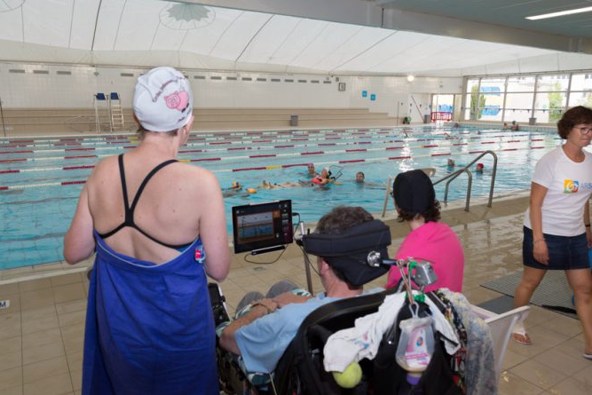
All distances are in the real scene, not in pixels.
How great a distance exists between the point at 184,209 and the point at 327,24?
1498 cm

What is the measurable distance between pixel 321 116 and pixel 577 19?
55.1ft

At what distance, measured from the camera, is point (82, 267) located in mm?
4246

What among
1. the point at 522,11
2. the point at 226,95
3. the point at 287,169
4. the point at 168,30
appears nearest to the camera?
the point at 522,11

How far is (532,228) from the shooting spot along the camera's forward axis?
2.74 m

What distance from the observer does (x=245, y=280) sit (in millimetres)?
4025

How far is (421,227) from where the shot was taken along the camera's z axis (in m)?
2.01

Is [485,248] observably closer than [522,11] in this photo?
Yes

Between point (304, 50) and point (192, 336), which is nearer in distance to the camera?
point (192, 336)

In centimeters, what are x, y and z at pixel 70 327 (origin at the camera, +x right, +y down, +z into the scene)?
(-163, 94, 318)

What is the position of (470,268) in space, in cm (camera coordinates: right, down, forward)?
(179, 73, 436)

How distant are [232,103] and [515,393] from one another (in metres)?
21.1

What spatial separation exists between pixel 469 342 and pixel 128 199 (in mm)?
1087

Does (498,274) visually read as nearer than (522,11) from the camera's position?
Yes

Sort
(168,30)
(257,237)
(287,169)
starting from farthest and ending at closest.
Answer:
(168,30), (287,169), (257,237)

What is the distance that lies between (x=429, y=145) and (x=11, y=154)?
13.9 meters

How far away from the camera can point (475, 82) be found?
27864 mm

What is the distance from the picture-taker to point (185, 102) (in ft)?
4.43

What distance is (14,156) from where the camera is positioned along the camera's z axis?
1280cm

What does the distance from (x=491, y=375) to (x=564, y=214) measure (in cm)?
177

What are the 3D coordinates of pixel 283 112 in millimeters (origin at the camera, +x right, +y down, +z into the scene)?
(-658, -4603, 23508)

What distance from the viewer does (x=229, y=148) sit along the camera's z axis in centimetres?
1507

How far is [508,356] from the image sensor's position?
282 cm
